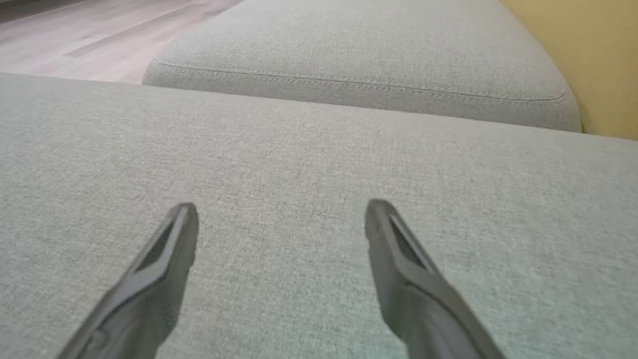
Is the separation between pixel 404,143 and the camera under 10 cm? No.
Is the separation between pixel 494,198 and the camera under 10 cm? No.
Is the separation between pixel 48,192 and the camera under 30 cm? Yes.
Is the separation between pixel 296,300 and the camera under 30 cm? Yes.
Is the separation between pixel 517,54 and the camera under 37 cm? No.
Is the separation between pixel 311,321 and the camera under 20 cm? Yes.
